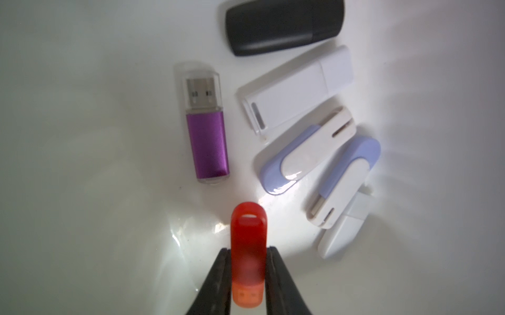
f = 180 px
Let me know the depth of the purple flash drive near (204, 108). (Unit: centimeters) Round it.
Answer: approx. 8cm
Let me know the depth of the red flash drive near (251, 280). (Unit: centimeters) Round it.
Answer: approx. 8cm
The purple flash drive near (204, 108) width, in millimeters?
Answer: approx. 16mm
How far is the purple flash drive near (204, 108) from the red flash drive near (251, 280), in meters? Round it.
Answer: approx. 0.08m
